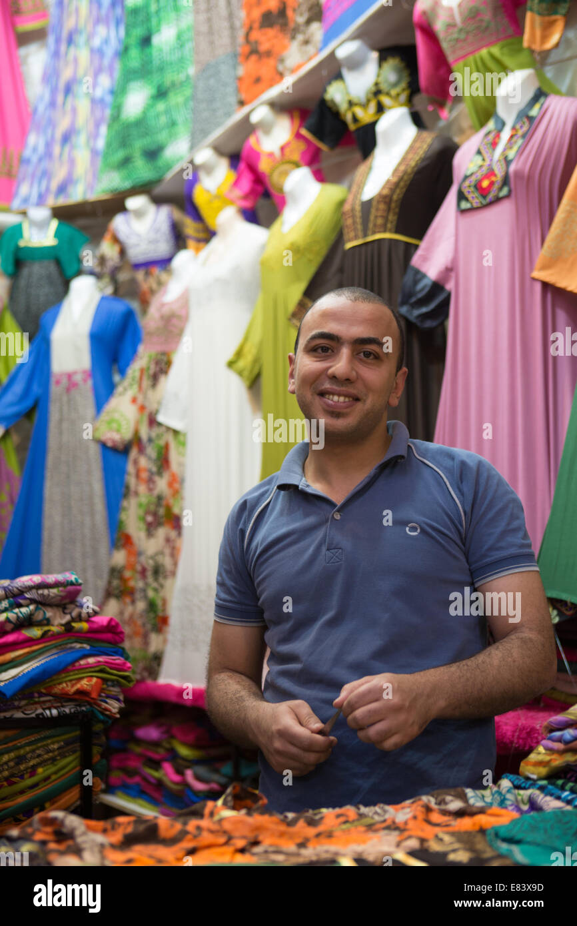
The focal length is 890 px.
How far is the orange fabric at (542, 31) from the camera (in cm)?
198.9
